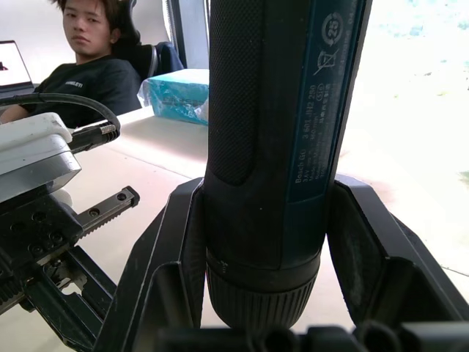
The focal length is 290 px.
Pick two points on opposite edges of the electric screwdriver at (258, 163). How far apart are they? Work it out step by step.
Actual size ~ 3.2 cm
Edges: (208, 161), (335, 166)
Size in pixels = sqrt((335 - 208)**2 + (166 - 161)**2) = 127 px
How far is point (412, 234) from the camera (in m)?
0.063
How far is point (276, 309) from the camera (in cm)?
8.4
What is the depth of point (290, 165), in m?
0.065
